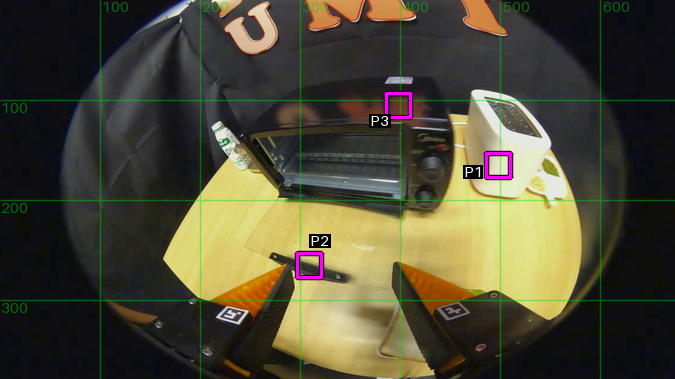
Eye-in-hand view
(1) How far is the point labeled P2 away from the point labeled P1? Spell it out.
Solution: thirty-six centimetres
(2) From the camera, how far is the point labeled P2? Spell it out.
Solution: twenty-nine centimetres
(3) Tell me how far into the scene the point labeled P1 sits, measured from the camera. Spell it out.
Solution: twenty-three centimetres
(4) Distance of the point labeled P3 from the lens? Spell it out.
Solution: twenty-two centimetres
